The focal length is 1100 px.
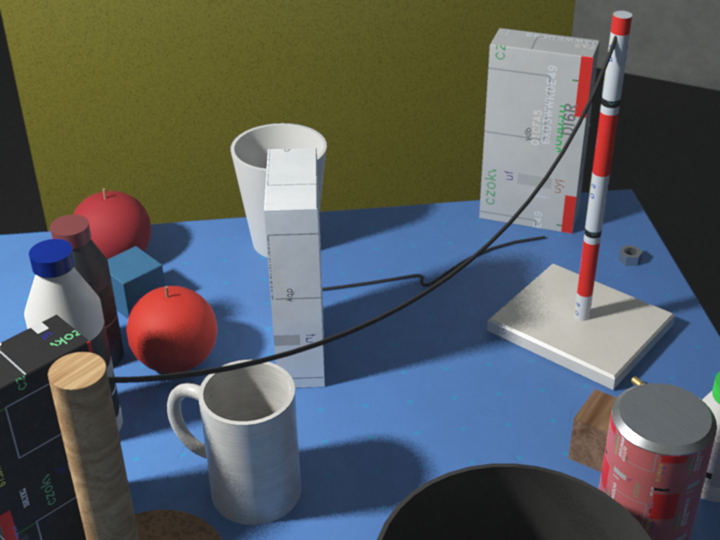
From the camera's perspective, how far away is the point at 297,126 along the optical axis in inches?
41.45

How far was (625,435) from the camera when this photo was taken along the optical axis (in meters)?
0.696

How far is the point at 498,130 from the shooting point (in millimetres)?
1050

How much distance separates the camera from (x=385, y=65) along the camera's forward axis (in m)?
1.357

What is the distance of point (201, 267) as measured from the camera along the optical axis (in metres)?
1.051

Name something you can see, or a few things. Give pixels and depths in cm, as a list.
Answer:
- box [536, 126]: 103.5 cm
- can [659, 457]: 68.5 cm

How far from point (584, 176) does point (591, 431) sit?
6.672ft

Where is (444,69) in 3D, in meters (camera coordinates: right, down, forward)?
(0.105, -0.249, 1.370)

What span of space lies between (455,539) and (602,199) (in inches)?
12.08

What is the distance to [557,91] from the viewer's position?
1.007 meters

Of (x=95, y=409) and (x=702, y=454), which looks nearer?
(x=95, y=409)

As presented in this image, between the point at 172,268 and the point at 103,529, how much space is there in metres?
0.539

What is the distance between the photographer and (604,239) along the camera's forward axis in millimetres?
1081

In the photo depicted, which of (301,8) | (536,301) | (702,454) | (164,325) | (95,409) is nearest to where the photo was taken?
(95,409)

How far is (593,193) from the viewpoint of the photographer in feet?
2.892

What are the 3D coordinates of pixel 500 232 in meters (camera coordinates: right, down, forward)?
(0.098, -0.026, 0.770)

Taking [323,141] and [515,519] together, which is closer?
[515,519]

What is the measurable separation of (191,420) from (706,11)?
8.416 feet
